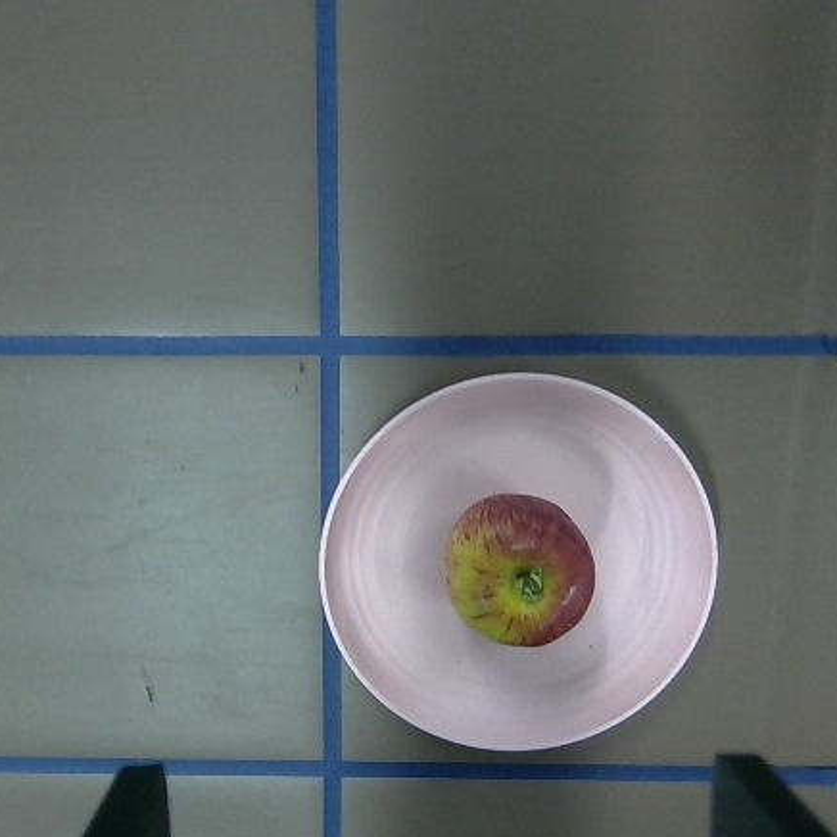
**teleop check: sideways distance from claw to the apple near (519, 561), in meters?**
The left-right offset of the apple near (519, 561) with respect to the end effector is 0.057 m right.

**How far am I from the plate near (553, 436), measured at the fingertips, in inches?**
Distance from the claw tips to the plate near (553, 436) is estimated at 12.4 in.

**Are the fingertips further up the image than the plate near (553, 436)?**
No.

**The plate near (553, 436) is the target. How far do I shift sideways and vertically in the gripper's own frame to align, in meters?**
The in-plane displacement from the gripper axis to the plate near (553, 436) amounts to 0.084 m right and 0.040 m up.

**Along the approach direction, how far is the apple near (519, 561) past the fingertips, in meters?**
Along where the gripper points, the separation between its tips and the apple near (519, 561) is 0.240 m.

